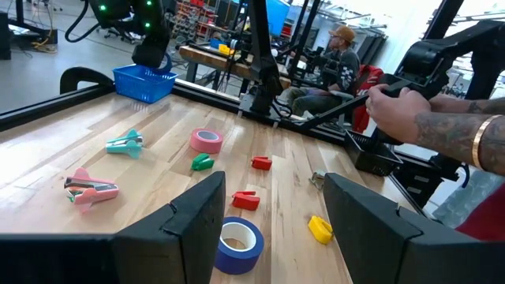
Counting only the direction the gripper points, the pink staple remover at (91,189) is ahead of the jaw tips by 17.2 cm.
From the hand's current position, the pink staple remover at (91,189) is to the left.
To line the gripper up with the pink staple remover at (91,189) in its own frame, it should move 20.8 cm to the left and 10.0 cm down.
